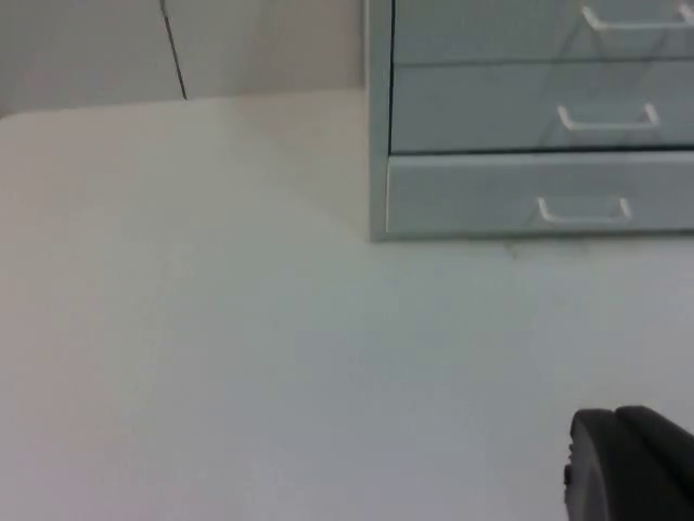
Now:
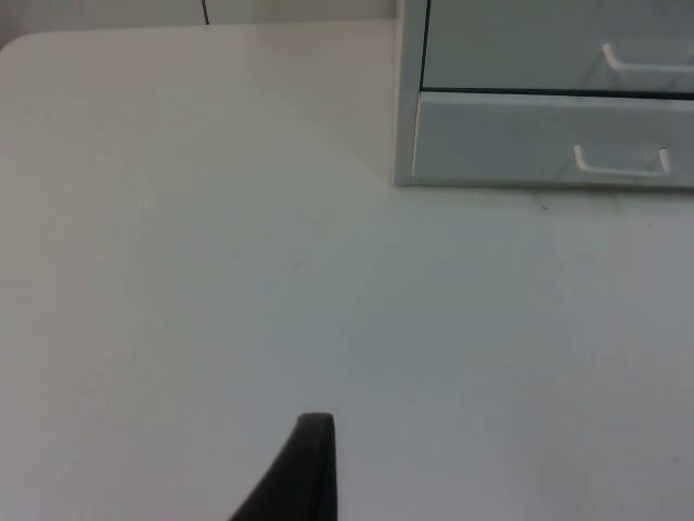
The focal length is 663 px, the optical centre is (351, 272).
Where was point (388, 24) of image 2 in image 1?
[359, 93]
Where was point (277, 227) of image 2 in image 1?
[260, 291]
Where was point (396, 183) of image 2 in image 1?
[372, 240]
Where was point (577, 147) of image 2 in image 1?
[540, 199]
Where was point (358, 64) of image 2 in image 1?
[331, 129]
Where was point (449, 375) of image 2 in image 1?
[434, 427]
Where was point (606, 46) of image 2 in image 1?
[561, 108]
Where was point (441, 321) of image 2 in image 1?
[424, 375]
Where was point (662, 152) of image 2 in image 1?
[622, 200]
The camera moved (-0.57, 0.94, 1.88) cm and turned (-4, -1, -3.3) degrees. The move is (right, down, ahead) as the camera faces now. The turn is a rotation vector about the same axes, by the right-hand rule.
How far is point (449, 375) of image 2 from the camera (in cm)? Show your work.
In image 1: (434, 427)
Lens distortion: small
Corrected for the turn = (434, 427) rotated by (4, 1, 3.3) degrees = (437, 384)
Disparity in x = 437 − 449 = -12 px
Pixels from centre = 437 − 351 = 86 px
Depth = (focal length × move right − pixels from centre × move ahead) / disparity = (663 × (-0.57) − 86 × 1.88) / (-12) = (-377.91 − 161.68) / (-12) = -539.59 / (-12) = 45.0 cm
